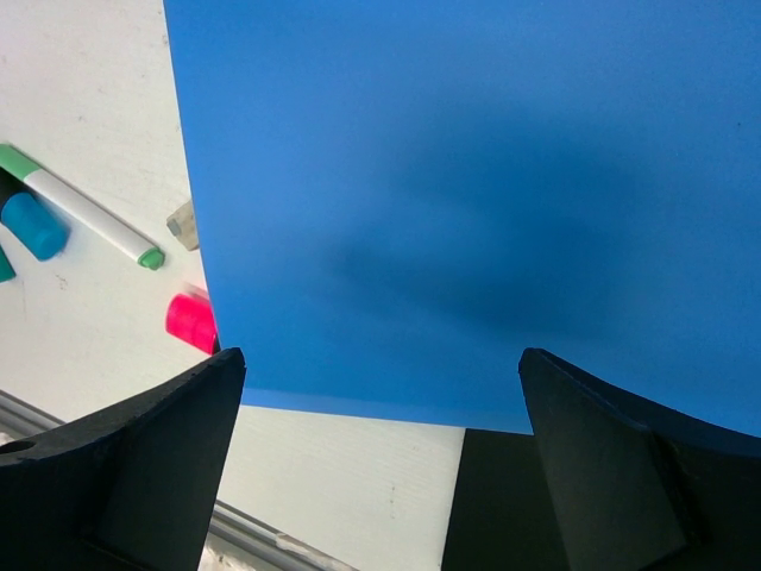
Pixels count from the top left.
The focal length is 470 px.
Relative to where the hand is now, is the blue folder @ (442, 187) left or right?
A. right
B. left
A.
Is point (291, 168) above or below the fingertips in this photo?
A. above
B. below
A.
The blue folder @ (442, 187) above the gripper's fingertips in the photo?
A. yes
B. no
A.
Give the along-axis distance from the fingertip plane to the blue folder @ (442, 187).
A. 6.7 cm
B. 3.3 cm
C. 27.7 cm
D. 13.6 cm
A.
